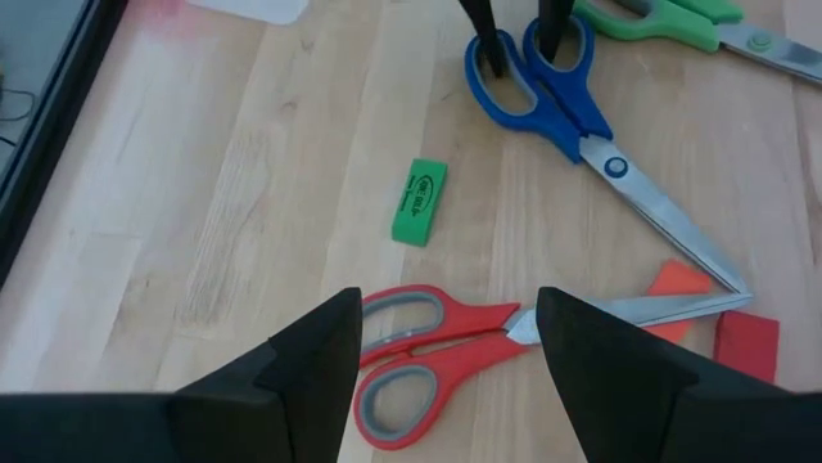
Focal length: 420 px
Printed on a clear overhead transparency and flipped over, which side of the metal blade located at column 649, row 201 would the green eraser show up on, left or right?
Right.
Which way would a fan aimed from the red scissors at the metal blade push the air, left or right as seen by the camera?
Right.
